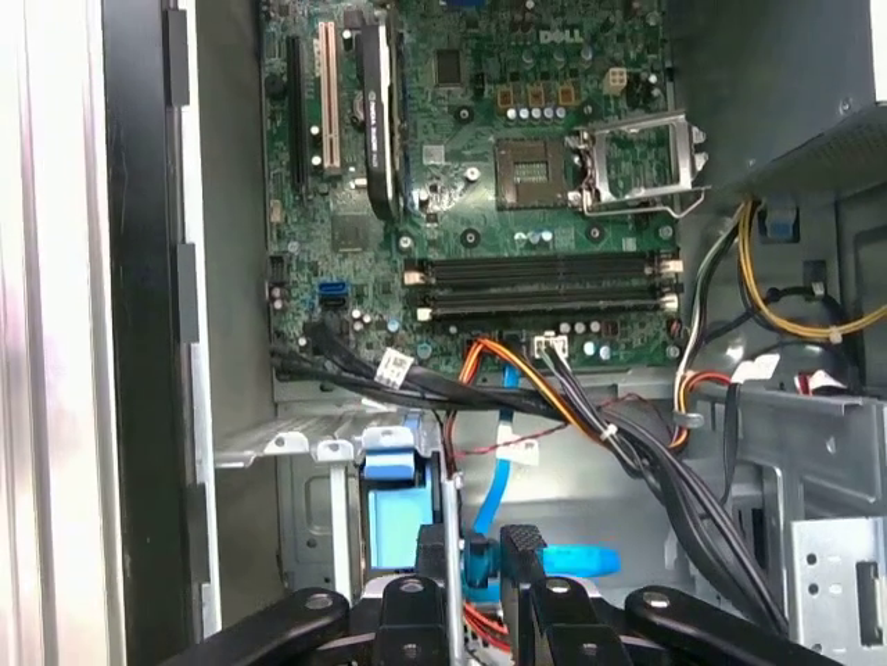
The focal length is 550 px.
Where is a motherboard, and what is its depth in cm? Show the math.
Position in the image: (485, 163)
Edge pixels: (268, 185), (692, 185)
Apparent size = 692 - 268 = 424 px
Physical size: about 24.5 cm
Depth = focal length * physical size / apparent size = 550 * 24.5 / 424 = 31.8 cm
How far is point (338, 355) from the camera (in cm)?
26.8
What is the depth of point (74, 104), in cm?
34.3
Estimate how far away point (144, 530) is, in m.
0.167
